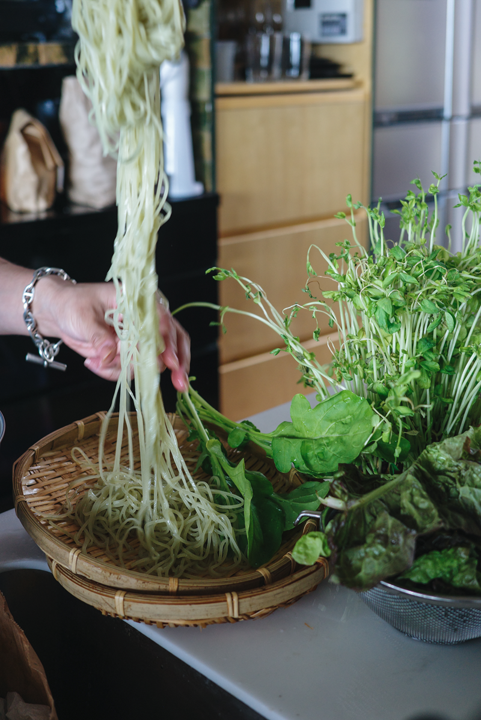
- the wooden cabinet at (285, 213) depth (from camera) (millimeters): 2026
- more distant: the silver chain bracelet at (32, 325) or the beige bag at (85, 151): beige bag
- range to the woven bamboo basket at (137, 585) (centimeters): 85.7
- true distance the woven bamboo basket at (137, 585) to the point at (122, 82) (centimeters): 42.3
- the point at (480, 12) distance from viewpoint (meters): 2.191
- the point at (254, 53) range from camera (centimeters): 192.3
